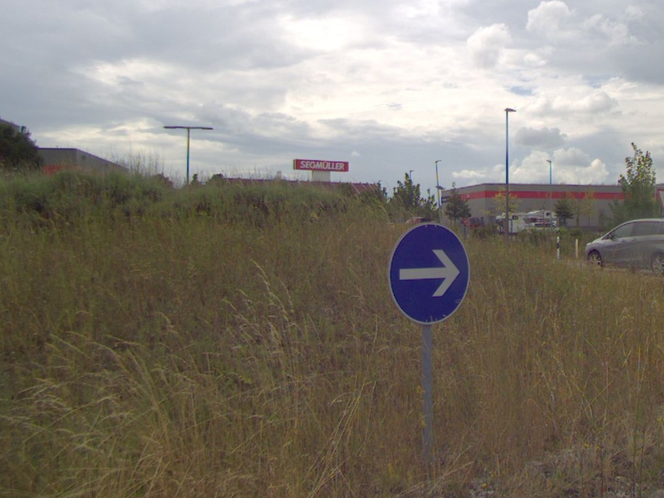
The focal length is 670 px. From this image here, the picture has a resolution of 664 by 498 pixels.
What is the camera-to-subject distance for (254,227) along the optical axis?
9174 mm

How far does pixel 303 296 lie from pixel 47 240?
106 inches

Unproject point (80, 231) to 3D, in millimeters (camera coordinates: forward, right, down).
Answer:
(7413, -2610, -195)

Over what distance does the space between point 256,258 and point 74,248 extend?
1917 millimetres

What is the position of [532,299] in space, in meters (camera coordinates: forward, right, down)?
(7.56, 2.33, 0.56)

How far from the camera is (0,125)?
57201mm

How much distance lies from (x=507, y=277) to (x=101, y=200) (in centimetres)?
506

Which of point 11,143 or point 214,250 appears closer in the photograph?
point 214,250

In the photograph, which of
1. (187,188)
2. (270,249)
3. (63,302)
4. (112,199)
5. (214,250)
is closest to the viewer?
(63,302)

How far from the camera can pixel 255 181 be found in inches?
417

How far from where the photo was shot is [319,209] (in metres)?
11.7

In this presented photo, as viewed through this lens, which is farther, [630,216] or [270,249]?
[630,216]

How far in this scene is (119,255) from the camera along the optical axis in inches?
273

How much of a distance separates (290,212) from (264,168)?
2124mm

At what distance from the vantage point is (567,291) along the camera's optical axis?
869 centimetres

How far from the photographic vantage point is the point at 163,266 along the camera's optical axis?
6.84 m

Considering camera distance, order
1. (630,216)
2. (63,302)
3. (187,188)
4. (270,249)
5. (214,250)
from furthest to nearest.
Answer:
(630,216)
(187,188)
(270,249)
(214,250)
(63,302)

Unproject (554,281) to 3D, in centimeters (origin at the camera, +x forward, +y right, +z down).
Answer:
(858, 295, 42)

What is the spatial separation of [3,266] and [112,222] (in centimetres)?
245

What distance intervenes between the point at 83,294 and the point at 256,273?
204 centimetres

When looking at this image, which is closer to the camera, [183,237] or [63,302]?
[63,302]

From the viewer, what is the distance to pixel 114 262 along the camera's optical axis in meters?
6.97

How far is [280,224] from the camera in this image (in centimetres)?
869
